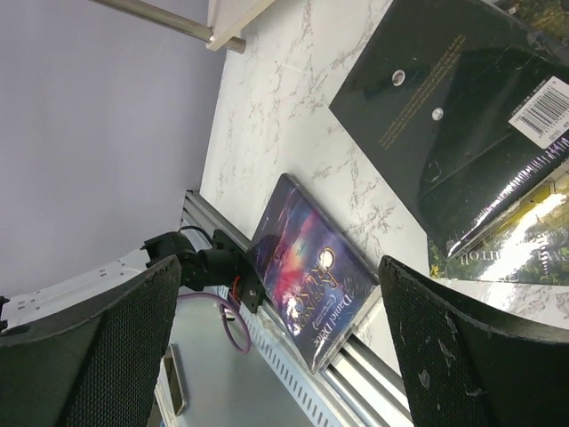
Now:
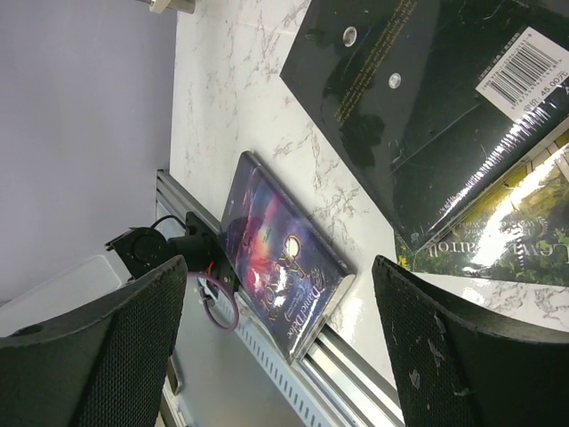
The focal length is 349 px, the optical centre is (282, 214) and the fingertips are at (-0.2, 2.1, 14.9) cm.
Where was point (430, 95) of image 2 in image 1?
[468, 126]
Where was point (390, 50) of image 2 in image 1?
[435, 89]
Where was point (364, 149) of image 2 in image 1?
[406, 169]
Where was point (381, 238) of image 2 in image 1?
[413, 251]
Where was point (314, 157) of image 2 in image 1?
[352, 179]
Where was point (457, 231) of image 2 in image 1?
[487, 242]
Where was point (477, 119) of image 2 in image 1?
[509, 146]
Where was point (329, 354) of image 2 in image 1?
[354, 363]
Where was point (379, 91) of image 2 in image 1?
[422, 122]
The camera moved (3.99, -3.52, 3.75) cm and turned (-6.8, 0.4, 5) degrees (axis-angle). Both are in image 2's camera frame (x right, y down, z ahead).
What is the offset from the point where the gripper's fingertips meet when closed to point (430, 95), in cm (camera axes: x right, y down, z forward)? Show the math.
In image 1: (468, 126)
Lens distortion: small
With the camera's turn undone = (468, 126) rotated by (6.8, -0.4, -5) degrees = (462, 64)
Parallax in x = 462 − 430 = 32 px
Pixels from centre = 462 − 282 = 180 px
Depth = (focal length × move right − pixels from centre × move ahead) / parallax = (349 × 3.99 − 180 × 3.75) / 32 = (1392.51 − 675) / 32 = 717.51 / 32 = 22.4 cm
Right of the camera = (x − centre x) × depth / focal length = (430 − 282) × 22.4 / 349 = 9.5 cm
Down from the camera = (y − centre y) × depth / focal length = (95 − 214) × 22.4 / 349 = -7.6 cm
From the fingertips = (right, down, depth) − fingertips = (9.5, -7.6, 22.4) − (-0.2, 2.1, 14.9) = (9.7, -9.7, 7.5) cm
Would the fingertips close on that exact spot? no
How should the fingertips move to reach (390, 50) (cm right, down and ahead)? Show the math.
In image 1: (435, 89)
Lens distortion: small
With the camera's turn undone = (435, 89) rotated by (6.8, -0.4, -5) degrees = (426, 27)
Parallax in x = 426 − 390 = 36 px
Pixels from centre = 426 − 282 = 144 px
Depth = (focal length × move right − pixels from centre × move ahead) / parallax = (349 × 3.99 − 144 × 3.75) / 36 = (1392.51 − 540) / 36 = 852.51 / 36 = 23.7 cm
Right of the camera = (x − centre x) × depth / focal length = (390 − 282) × 23.7 / 349 = 7.3 cm
Down from the camera = (y − centre y) × depth / focal length = (50 − 214) × 23.7 / 349 = -11.1 cm
From the fingertips = (right, down, depth) − fingertips = (7.3, -11.1, 23.7) − (-0.2, 2.1, 14.9) = (7.5, -13.2, 8.8) cm
Would the fingertips close on that exact spot? no
